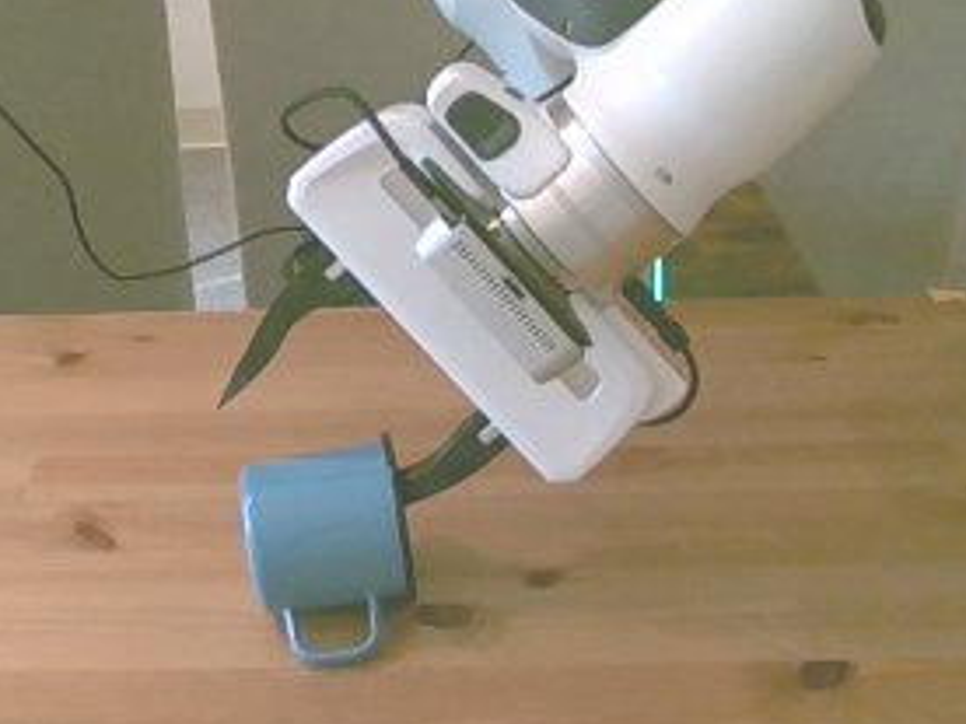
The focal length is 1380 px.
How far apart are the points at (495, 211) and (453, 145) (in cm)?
3.9
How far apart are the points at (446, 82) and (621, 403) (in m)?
0.169
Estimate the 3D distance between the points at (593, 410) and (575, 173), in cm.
11.7
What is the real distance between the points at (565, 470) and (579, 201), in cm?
13.6
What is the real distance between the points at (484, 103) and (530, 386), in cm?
13.4
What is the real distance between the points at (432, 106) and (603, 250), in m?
0.097
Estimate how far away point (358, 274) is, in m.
0.643
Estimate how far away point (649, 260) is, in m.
0.615
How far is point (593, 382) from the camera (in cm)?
64.5
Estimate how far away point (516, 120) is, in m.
0.604
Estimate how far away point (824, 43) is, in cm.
56.3
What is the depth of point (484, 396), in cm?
65.2
